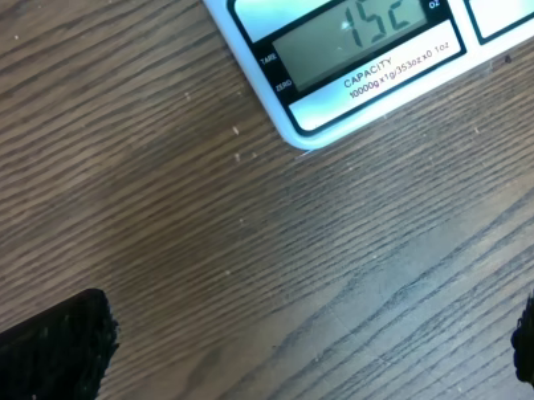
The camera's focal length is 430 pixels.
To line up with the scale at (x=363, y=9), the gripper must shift right.
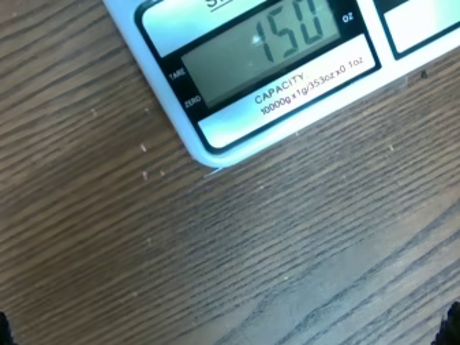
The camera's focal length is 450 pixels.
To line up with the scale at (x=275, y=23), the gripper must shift right.
